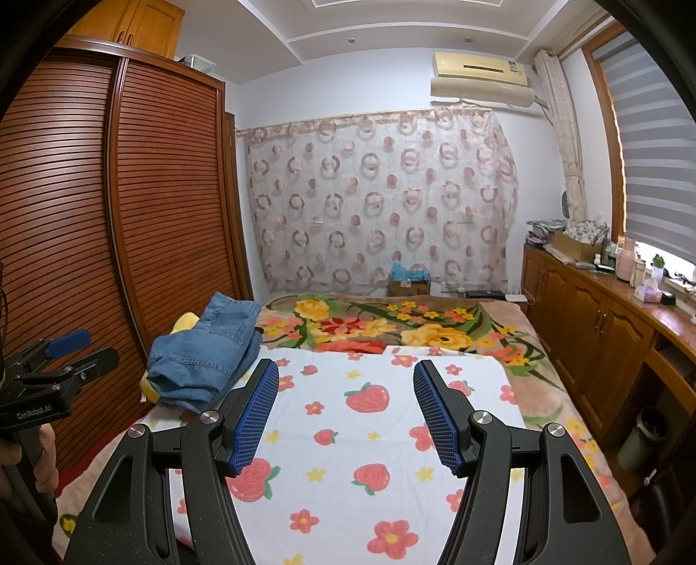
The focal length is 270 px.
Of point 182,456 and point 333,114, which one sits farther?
point 333,114

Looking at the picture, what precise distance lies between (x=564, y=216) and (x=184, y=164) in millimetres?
2596

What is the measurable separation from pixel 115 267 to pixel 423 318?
1292 mm

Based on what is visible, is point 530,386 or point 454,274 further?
point 454,274

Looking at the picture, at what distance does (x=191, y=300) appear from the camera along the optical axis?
1.057 m

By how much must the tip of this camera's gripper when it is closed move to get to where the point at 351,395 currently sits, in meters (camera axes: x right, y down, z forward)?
(0.014, 0.143, 0.361)

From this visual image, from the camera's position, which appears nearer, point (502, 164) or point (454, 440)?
point (454, 440)

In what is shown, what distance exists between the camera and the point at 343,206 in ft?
6.901

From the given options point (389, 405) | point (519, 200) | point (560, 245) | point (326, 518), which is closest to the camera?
point (326, 518)

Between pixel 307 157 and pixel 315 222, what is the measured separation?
560 millimetres

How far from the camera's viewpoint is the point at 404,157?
1.867 m

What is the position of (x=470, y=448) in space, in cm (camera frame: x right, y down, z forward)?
(4.0, 4.8, 7.2)

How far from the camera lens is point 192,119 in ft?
2.976

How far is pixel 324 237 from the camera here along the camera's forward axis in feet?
7.268

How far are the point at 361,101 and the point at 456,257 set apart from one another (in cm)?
146.9

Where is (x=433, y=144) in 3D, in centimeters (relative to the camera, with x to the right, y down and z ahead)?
(68.8, -117.7, 177.8)

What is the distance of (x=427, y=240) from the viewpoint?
2038 mm

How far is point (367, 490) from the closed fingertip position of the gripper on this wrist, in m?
0.273

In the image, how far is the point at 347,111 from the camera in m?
1.830

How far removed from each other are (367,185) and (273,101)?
1183 mm

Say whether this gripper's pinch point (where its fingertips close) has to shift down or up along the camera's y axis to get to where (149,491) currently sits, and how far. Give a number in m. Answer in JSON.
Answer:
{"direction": "down", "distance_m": 0.020}

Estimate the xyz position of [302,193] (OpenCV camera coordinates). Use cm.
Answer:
(-34.2, -86.9, 213.9)

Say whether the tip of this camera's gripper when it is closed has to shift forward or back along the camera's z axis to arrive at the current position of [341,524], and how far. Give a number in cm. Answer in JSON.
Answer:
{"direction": "forward", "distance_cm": 11.9}

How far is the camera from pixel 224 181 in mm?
1216

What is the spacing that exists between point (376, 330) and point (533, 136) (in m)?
2.050

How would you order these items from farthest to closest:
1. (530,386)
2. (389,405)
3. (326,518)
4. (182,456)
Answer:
(530,386), (389,405), (326,518), (182,456)

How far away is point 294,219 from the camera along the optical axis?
222.5cm
